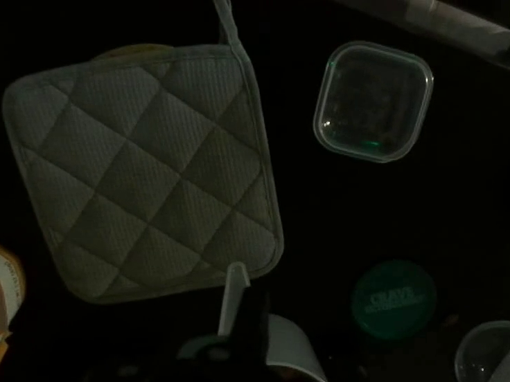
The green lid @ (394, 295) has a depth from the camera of 51.0 cm.
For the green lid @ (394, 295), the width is 8.5 cm.
